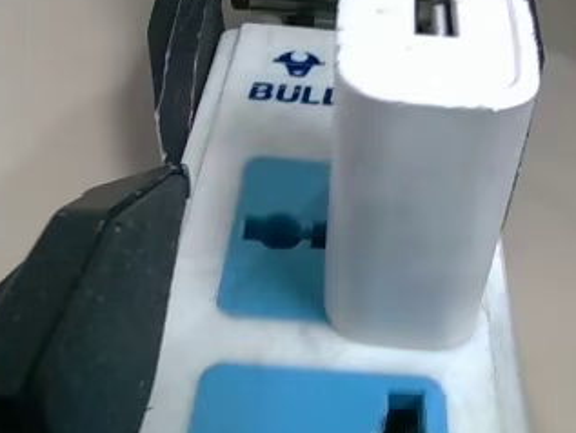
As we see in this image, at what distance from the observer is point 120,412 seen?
0.276 ft

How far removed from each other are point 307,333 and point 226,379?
0.015m

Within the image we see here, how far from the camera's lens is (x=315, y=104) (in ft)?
0.498

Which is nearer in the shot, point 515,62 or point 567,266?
point 515,62

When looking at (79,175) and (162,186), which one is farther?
(79,175)

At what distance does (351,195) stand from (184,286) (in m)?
0.040

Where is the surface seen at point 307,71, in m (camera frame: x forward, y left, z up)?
(0.159, -0.004, 0.032)

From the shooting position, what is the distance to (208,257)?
0.417ft

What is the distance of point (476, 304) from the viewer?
0.111 metres

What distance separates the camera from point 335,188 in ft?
0.325

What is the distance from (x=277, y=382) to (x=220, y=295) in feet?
0.062

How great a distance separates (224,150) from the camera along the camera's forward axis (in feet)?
0.471

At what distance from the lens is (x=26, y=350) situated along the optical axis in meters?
0.066

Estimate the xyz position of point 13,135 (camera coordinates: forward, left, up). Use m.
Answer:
(0.186, 0.069, 0.021)

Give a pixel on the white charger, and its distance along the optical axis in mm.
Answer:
[427, 162], 89 mm

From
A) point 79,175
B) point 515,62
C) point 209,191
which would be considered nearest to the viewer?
point 515,62

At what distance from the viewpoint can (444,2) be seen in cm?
9.9
